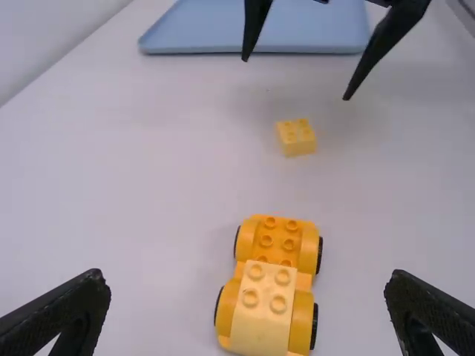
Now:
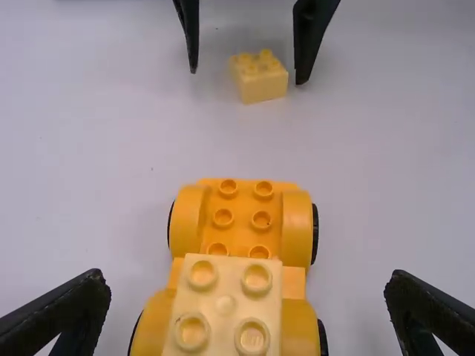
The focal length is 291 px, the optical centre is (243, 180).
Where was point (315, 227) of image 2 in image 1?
[320, 251]
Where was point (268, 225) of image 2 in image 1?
[292, 248]
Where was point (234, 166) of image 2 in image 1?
[275, 204]
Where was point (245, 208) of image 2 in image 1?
[279, 236]
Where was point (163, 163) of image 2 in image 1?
[228, 198]
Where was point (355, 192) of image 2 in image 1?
[354, 230]
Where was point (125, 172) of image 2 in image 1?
[203, 202]
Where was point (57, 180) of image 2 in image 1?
[161, 204]
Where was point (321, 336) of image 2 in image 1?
[315, 309]
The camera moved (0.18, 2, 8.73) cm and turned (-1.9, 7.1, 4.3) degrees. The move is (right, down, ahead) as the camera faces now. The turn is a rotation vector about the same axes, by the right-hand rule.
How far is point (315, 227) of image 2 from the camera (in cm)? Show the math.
Same point in image 1: (320, 251)
Lens distortion: small
Corrected for the turn = (320, 251) rotated by (1.9, -7.1, -4.3) degrees = (287, 235)
Disparity in x = 287 − 315 = -28 px
Pixels from centre = 287 − 243 = 44 px
Depth = (focal length × move right − pixels from centre × move ahead) ÷ disparity = (291 × 0.18 − 44 × 8.73) ÷ (-28) = (52.38 − 384.12) ÷ (-28) = -331.74 ÷ (-28) = 11.8 cm
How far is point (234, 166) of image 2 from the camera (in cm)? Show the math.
Same point in image 1: (275, 204)
Lens distortion: small
Corrected for the turn = (275, 204) rotated by (1.9, -7.1, -4.3) degrees = (240, 193)
Disparity in y = 193 − 166 = 27 px
Pixels from centre = 193 − 180 = 13 px
Depth = (focal length × move down − pixels from centre × move ahead) ÷ disparity = (291 × 2 − 13 × 8.73) ÷ 27 = (582 − 113.49) ÷ 27 = 468.51 ÷ 27 = 17.4 cm
